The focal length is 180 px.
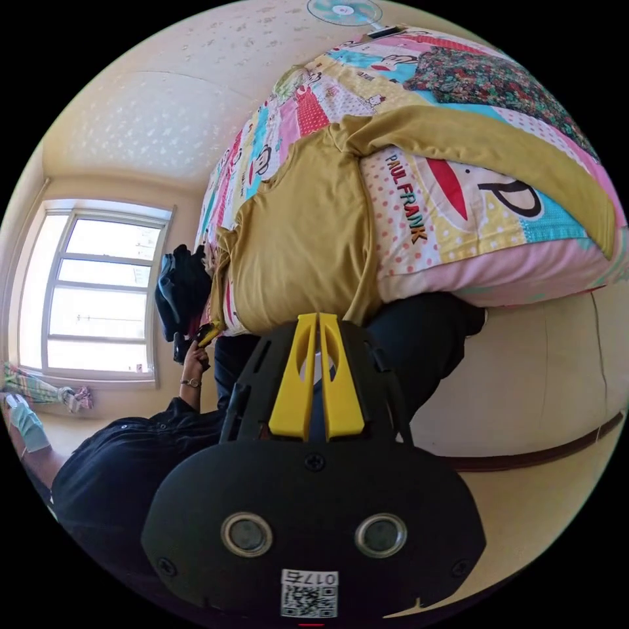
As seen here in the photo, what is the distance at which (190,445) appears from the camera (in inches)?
12.66

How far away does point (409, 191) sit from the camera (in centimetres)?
22.0

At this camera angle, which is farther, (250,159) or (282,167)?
(250,159)

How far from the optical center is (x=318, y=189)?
33.1 cm

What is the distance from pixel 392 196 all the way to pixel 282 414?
0.32 m

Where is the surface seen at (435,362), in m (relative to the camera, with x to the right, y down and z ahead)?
(0.174, 0.058, 0.222)

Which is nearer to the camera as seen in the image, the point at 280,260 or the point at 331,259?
the point at 331,259

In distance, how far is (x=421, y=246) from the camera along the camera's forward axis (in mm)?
215

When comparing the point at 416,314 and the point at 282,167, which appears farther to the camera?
the point at 282,167

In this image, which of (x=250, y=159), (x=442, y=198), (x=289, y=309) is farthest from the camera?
(x=250, y=159)

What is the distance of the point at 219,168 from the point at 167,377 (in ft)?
7.00

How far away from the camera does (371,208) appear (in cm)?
25.5

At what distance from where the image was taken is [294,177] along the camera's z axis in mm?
406

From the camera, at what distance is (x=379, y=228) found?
0.25m

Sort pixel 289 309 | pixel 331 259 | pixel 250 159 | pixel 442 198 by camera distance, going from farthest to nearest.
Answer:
pixel 250 159, pixel 289 309, pixel 331 259, pixel 442 198

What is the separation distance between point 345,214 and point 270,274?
8.96 inches

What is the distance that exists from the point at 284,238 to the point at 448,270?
0.34m

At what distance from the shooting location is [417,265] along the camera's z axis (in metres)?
0.22

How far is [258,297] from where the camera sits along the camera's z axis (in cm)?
46.8

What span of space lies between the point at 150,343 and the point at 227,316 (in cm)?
160.9

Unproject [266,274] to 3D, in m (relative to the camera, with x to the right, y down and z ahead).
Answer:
(-0.115, -0.114, 0.443)

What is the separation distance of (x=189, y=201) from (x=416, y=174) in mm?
2498

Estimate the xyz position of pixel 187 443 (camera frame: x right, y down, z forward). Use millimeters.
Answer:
(-302, 296, 321)
